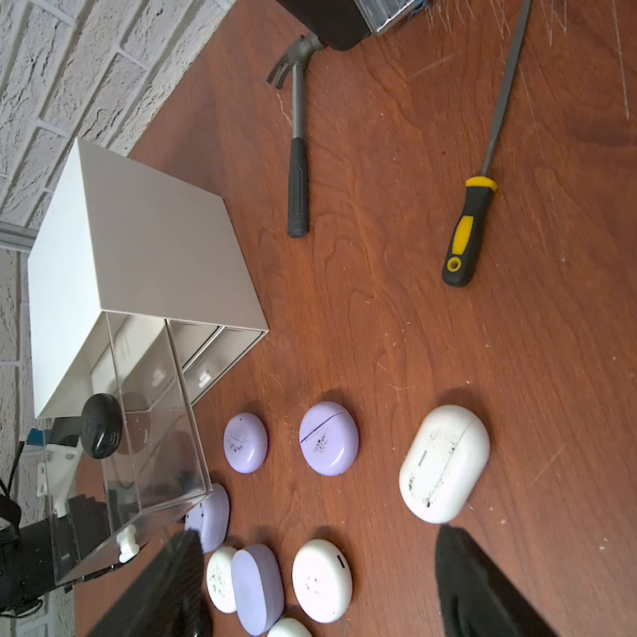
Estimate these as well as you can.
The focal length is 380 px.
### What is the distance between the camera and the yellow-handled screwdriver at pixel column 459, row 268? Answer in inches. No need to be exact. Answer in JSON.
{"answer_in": 9}

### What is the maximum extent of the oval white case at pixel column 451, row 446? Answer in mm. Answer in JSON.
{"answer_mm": 65}

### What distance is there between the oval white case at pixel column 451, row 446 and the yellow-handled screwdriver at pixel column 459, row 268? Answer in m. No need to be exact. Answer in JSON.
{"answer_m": 0.10}

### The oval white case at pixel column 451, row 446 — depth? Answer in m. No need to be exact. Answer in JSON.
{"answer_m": 0.21}

